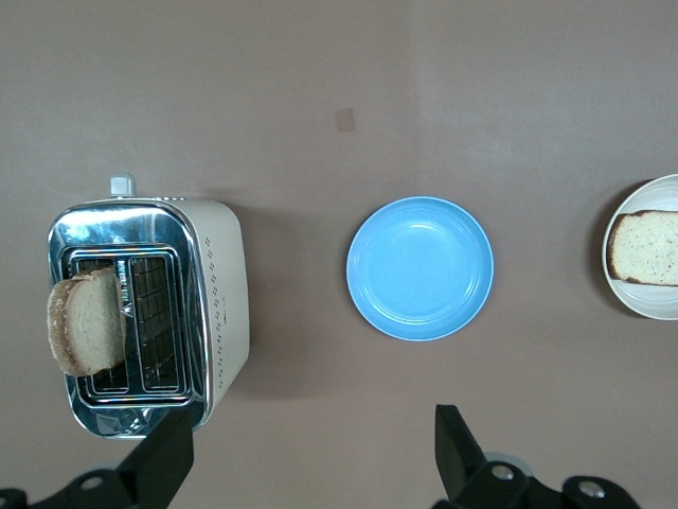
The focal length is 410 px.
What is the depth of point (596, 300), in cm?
58.4
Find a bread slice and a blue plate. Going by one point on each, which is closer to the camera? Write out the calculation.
Bread slice: pixel (86, 322), depth ≈ 38.3 cm
Blue plate: pixel (420, 267), depth ≈ 57.2 cm
Comparison: 38.3 < 57.2
Answer: bread slice
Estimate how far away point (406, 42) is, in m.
0.54
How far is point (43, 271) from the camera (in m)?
0.59
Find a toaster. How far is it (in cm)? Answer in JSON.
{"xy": [173, 249], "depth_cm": 39.7}
